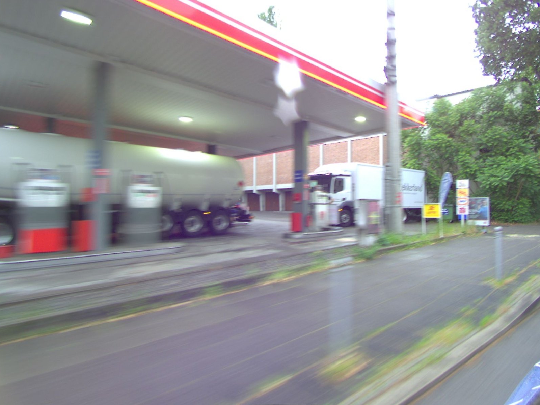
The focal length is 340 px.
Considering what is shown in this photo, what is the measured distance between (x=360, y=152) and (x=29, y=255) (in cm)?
3036

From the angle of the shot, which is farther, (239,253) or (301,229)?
(301,229)

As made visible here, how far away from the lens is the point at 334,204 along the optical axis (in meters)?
14.8

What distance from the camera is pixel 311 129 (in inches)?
605

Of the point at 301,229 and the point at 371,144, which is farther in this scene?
the point at 371,144

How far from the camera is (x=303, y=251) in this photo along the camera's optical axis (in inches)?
372

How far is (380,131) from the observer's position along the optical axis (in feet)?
49.3

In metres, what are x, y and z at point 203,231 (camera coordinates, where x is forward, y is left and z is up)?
(15.09, 2.96, -1.26)

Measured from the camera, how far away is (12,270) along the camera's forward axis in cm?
683

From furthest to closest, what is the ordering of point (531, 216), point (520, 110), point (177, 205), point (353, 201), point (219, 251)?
point (520, 110), point (531, 216), point (353, 201), point (177, 205), point (219, 251)

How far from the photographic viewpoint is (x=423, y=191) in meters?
23.1

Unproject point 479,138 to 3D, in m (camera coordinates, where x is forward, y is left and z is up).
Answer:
(22.56, -14.32, 4.23)

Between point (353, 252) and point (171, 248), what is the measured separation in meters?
4.77

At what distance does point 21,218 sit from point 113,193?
3.74 metres

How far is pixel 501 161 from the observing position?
2100cm

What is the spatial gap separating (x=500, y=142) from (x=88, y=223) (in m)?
29.3

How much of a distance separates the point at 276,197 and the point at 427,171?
22.6 m

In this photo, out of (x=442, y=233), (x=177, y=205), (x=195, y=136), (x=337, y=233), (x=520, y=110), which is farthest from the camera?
(x=520, y=110)

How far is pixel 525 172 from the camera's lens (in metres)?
19.6

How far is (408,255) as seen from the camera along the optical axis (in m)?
8.30

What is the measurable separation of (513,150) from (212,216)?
64.6ft

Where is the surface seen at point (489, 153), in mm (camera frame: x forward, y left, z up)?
(23468, -15644, 3346)
